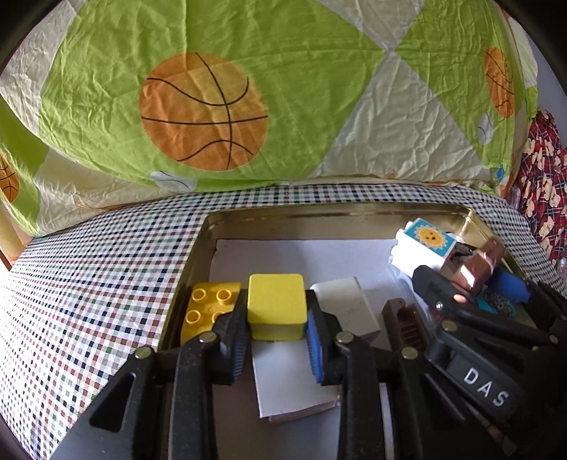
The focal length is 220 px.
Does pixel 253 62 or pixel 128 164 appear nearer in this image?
pixel 253 62

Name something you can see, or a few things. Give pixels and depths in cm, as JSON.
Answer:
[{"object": "white card box", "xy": [294, 379], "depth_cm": 9.4}, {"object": "white block", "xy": [342, 301], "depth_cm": 13.5}, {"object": "gold tin tray", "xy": [319, 211], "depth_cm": 18.7}, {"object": "yellow cube", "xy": [276, 305], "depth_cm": 10.1}, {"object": "yellow stud brick", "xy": [209, 305], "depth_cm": 11.6}, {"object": "brown comb", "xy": [408, 324], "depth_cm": 12.3}]

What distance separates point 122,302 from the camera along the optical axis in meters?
0.170

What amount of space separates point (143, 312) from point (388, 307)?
0.669 feet

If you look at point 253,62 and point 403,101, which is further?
point 403,101

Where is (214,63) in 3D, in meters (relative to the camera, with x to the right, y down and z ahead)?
(-0.068, -0.196, 0.171)

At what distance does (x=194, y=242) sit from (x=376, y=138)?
259 millimetres

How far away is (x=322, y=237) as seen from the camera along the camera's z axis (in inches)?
8.01

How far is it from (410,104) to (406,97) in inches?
0.49

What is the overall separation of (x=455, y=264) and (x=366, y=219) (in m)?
0.097

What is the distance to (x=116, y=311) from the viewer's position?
6.34 inches

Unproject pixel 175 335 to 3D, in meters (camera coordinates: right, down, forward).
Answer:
(-0.056, 0.052, 0.103)

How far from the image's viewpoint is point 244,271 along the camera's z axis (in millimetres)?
184

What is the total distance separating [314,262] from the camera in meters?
0.190

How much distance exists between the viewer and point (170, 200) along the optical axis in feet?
1.023

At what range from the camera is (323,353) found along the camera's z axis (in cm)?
7.1

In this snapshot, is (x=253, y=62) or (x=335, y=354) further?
(x=253, y=62)

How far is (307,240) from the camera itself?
0.677 ft
